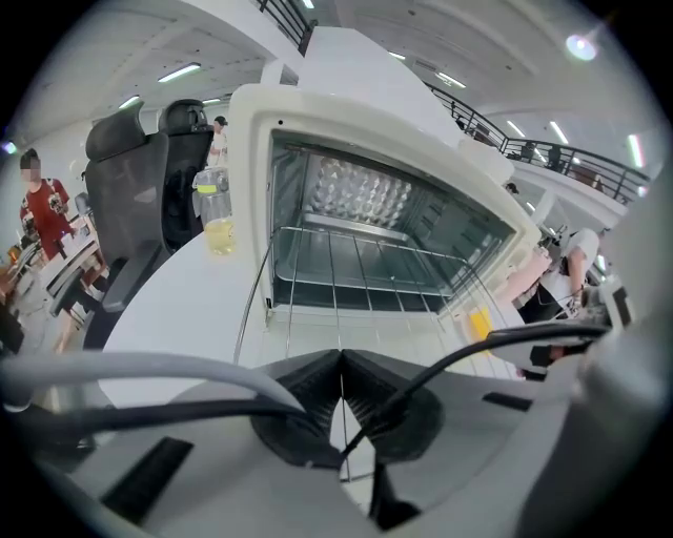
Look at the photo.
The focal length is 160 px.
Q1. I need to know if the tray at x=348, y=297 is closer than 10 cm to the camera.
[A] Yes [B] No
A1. B

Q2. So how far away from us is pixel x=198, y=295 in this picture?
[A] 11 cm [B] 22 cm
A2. B

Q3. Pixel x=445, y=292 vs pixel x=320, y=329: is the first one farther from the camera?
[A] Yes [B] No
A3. A

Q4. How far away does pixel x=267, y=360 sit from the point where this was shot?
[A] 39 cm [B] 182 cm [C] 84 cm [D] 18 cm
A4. D

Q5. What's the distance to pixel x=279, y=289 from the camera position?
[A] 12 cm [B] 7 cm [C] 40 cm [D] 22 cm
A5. D

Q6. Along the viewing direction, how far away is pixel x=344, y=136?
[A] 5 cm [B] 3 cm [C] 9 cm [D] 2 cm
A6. C

